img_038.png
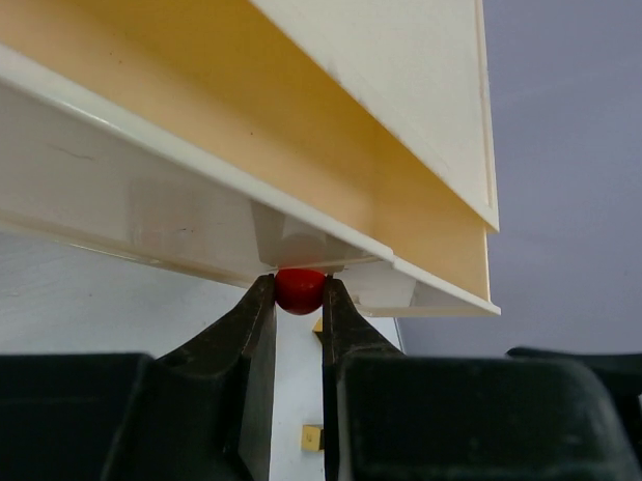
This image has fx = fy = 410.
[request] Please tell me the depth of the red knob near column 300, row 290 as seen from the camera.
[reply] ~131 millimetres.
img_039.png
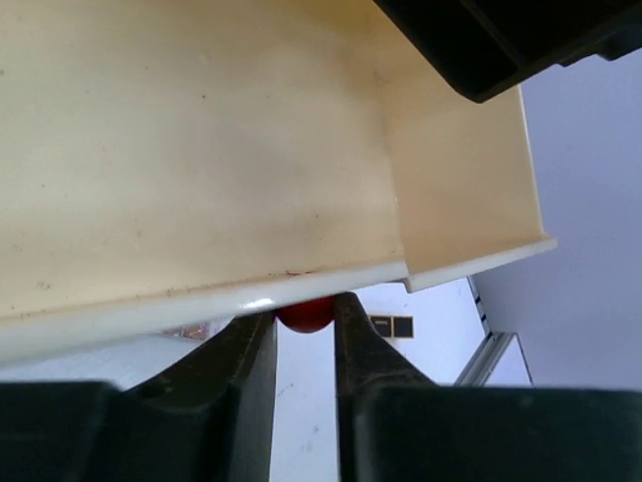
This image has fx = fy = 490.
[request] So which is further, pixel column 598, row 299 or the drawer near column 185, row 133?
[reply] Pixel column 598, row 299.
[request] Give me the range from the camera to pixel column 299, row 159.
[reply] ~197 millimetres.
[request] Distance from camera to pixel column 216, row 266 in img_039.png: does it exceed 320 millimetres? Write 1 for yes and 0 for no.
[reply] 0
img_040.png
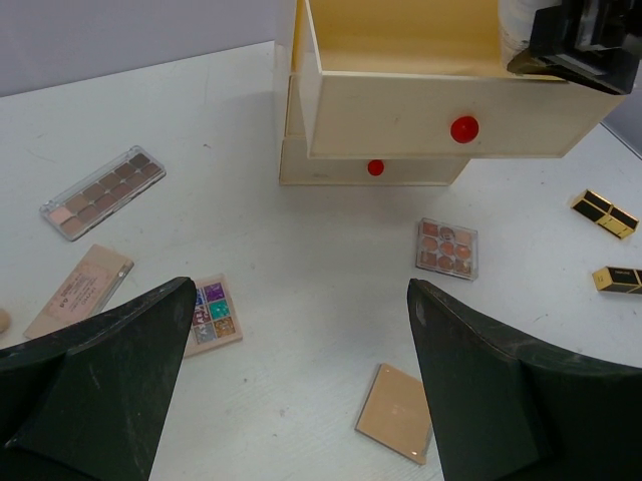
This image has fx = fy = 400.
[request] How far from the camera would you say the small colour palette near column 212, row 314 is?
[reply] ~391 millimetres.
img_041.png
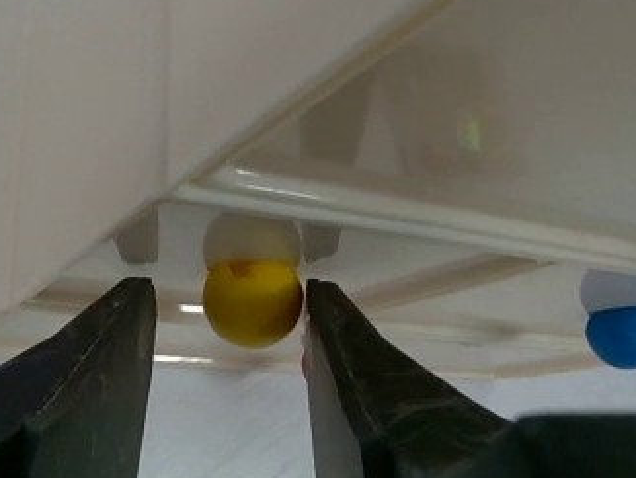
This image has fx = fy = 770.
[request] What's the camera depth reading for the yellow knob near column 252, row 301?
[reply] ~141 millimetres.
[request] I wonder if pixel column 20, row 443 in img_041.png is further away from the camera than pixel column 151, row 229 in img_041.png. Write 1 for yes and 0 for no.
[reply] 0
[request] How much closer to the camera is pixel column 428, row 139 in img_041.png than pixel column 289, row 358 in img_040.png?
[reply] 293 millimetres.
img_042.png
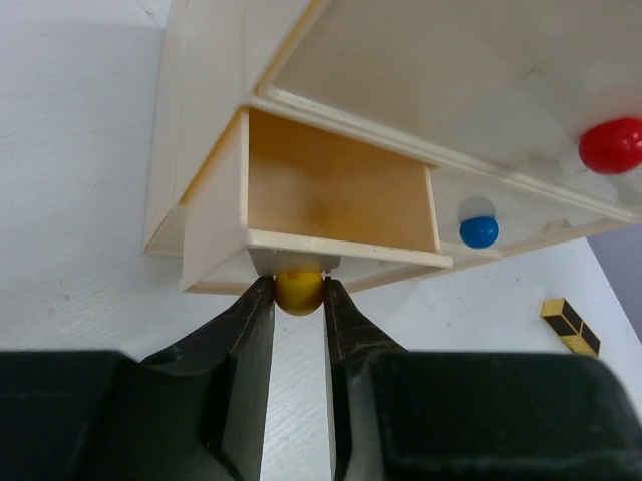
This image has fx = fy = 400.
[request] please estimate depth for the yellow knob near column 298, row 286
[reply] ~135 millimetres.
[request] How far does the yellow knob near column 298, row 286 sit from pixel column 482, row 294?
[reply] ~303 millimetres.
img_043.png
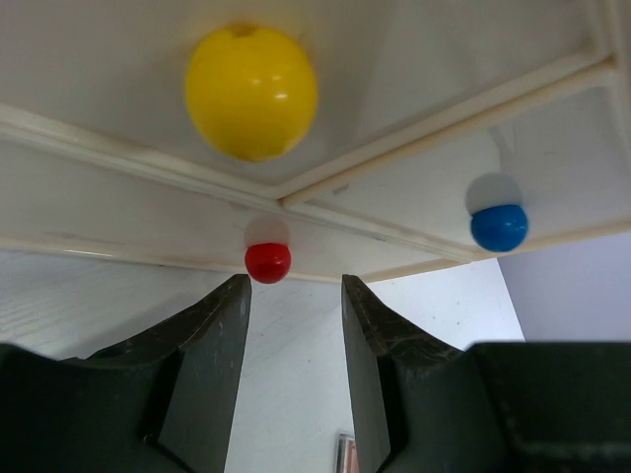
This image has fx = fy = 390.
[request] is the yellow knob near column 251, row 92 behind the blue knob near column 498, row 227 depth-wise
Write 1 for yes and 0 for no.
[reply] 0
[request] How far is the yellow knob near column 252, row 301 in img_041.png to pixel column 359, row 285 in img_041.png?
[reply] ~31 millimetres.
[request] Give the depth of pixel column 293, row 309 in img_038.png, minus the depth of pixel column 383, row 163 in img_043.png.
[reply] 40 millimetres.
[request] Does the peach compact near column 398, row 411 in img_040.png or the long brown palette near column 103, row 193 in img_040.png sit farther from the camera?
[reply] The long brown palette.
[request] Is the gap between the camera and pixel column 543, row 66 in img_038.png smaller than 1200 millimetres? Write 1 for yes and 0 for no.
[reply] 1
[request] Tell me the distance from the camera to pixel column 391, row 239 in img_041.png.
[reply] ~126 millimetres.
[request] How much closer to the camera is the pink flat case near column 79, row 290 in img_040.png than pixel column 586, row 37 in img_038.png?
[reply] 91 millimetres.
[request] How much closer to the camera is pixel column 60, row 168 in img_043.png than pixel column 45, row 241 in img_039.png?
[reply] 37 millimetres.
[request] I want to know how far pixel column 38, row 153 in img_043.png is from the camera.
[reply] ~81 millimetres.
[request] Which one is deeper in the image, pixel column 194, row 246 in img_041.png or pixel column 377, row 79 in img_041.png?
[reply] Pixel column 194, row 246 in img_041.png.
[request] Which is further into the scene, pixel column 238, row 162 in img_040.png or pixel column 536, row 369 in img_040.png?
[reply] Pixel column 238, row 162 in img_040.png.
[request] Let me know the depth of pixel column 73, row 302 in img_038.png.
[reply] ~268 millimetres.
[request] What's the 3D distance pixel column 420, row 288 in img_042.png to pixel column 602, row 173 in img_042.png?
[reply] ~221 millimetres.
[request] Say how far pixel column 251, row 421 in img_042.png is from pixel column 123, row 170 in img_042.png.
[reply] ~195 millimetres.
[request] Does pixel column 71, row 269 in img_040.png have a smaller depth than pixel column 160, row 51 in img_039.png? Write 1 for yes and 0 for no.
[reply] 0
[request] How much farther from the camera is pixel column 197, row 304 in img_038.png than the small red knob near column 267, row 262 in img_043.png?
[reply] 190 millimetres.
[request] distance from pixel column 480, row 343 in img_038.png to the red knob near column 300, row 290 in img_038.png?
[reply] ~570 millimetres.
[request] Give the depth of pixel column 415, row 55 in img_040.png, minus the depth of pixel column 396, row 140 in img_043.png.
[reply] 286 millimetres.
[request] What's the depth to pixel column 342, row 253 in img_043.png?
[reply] ~178 millimetres.
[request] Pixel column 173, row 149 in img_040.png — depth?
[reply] ~489 millimetres.
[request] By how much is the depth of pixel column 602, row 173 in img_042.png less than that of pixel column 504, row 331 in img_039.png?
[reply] 606 millimetres.
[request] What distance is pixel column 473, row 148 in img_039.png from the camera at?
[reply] ~214 millimetres.
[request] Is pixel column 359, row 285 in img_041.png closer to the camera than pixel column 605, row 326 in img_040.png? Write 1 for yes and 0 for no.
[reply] 1
